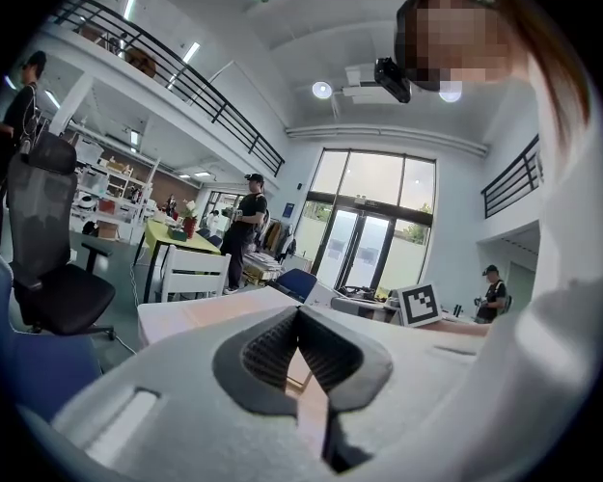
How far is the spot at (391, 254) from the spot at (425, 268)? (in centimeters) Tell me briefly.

Looks like 87 cm.

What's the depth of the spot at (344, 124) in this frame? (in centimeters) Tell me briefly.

Estimated at 342 cm.

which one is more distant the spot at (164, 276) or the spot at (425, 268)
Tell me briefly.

The spot at (425, 268) is the farther one.

